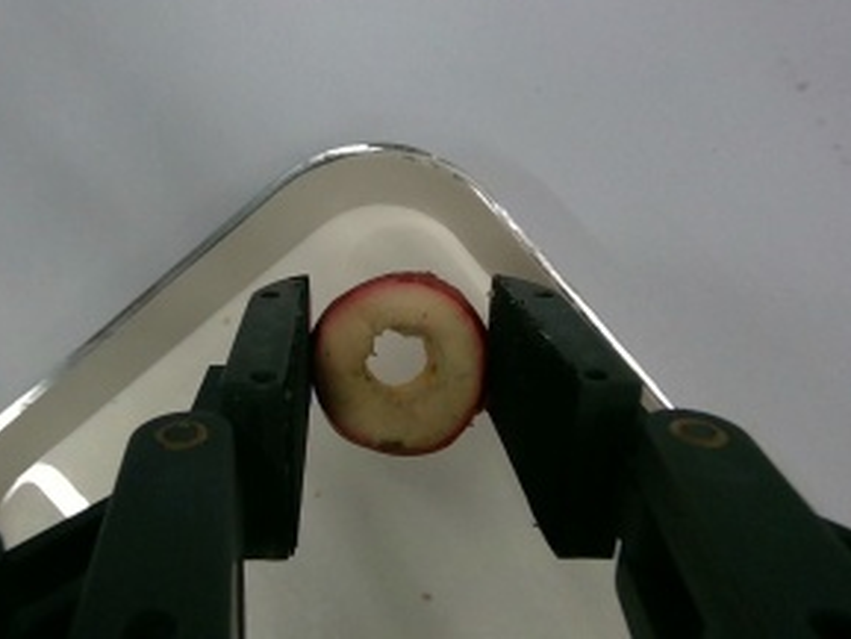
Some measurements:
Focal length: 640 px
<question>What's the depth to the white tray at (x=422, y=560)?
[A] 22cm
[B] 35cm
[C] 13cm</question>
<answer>[C]</answer>
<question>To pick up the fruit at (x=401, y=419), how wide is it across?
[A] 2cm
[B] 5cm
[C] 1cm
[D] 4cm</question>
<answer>[A]</answer>
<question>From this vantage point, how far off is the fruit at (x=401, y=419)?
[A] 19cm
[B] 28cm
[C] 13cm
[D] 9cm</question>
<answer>[D]</answer>
